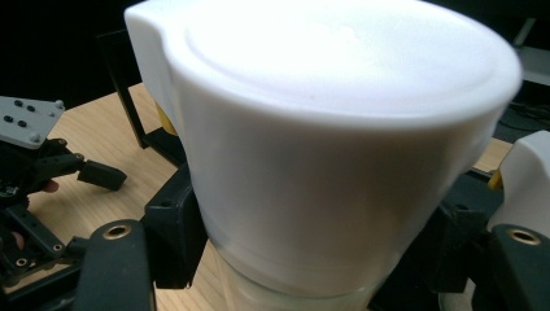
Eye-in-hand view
the spot at pixel [47, 206] z distance from camera = 282 millimeters
the spot at pixel [123, 224] distance from viewpoint = 64 millimeters
d(the spot at pixel [78, 224], the spot at pixel [148, 196]) = 65 millimeters
the spot at pixel [178, 157] farther than the spot at pixel [432, 261] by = 236 millimeters
the spot at pixel [78, 224] vs the spot at pixel [14, 156] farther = the spot at pixel [78, 224]
